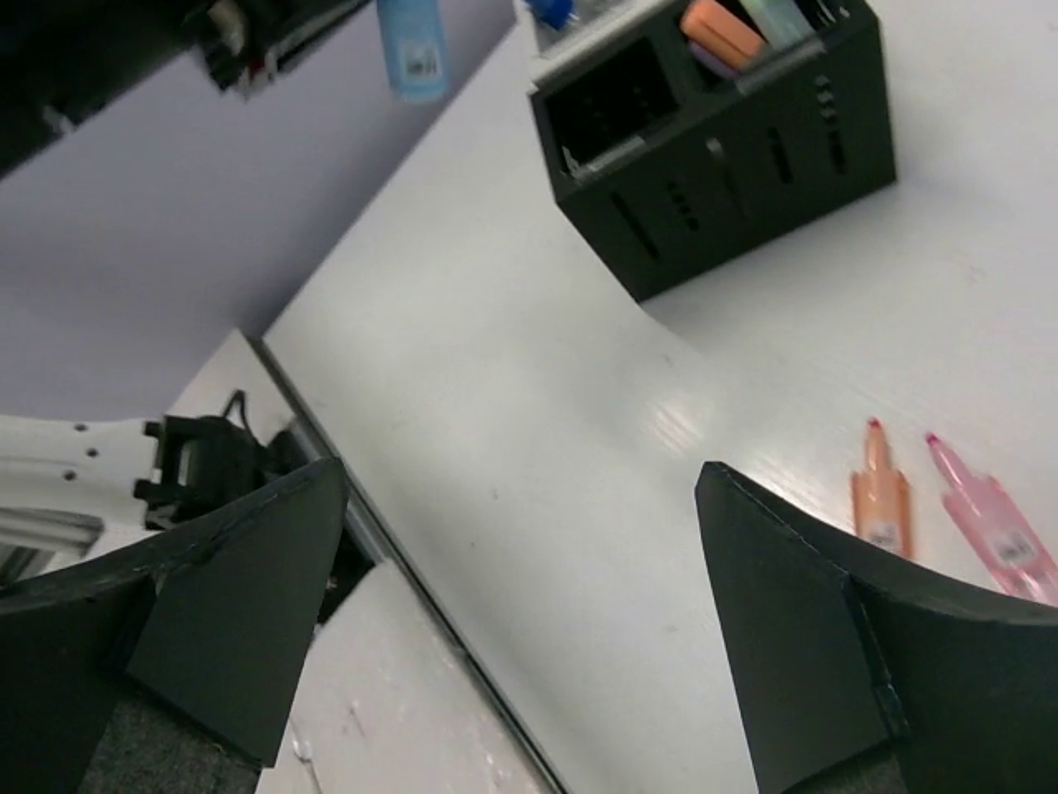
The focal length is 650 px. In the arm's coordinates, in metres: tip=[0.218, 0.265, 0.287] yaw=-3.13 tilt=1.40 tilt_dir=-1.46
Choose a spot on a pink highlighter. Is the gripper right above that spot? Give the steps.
Pink highlighter: at (982, 511)
Spot straight below the gripper: (786, 631)
Error right in the image ~ 0.105 m
Error up in the image ~ 0.047 m
Image right, in the arm's axes = (cos(yaw), sin(yaw)) = (cos(-3.13), sin(-3.13)) = (-1.000, -0.012)
Image up, in the arm's axes = (-sin(yaw), cos(yaw)) = (0.012, -1.000)
Move = error right * image right + error up * image up = 0.105 * (-1.000, -0.012) + 0.047 * (0.012, -1.000) = (-0.104, -0.048) m
Goal = tip + move = (0.218, 0.265) + (-0.104, -0.048) = (0.114, 0.217) m
Distance to move = sqrt((-0.104)**2 + (-0.048)**2) = 0.115 m
Lined up (within 0.02 m)? 0.115 >= 0.02, so no
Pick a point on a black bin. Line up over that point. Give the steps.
Black bin: at (681, 166)
Spot straight below the gripper: (786, 631)
Error right in the image ~ 0.007 m, after correcting for the viewing angle (in raw pixels, the point is left of the landing spot)
Error up in the image ~ 0.240 m
Image right, in the arm's axes = (cos(yaw), sin(yaw)) = (cos(-3.13), sin(-3.13)) = (-1.000, -0.012)
Image up, in the arm's axes = (-sin(yaw), cos(yaw)) = (0.012, -1.000)
Move = error right * image right + error up * image up = 0.007 * (-1.000, -0.012) + 0.240 * (0.012, -1.000) = (-0.004, -0.240) m
Goal = tip + move = (0.218, 0.265) + (-0.004, -0.240) = (0.214, 0.025) m
Distance to move = sqrt((-0.004)**2 + (-0.240)**2) = 0.240 m
Lined up before moving (within 0.02 m)? 0.240 >= 0.02, so no
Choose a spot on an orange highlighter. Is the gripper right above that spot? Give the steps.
Orange highlighter: at (880, 487)
Spot straight below the gripper: (786, 631)
Error right in the image ~ 0.063 m
Error up in the image ~ 0.067 m
Image right, in the arm's axes = (cos(yaw), sin(yaw)) = (cos(-3.13), sin(-3.13)) = (-1.000, -0.012)
Image up, in the arm's axes = (-sin(yaw), cos(yaw)) = (0.012, -1.000)
Move = error right * image right + error up * image up = 0.063 * (-1.000, -0.012) + 0.067 * (0.012, -1.000) = (-0.062, -0.068) m
Goal = tip + move = (0.218, 0.265) + (-0.062, -0.068) = (0.156, 0.197) m
Distance to move = sqrt((-0.062)**2 + (-0.068)**2) = 0.092 m
Lined up (within 0.02 m)? 0.092 >= 0.02, so no
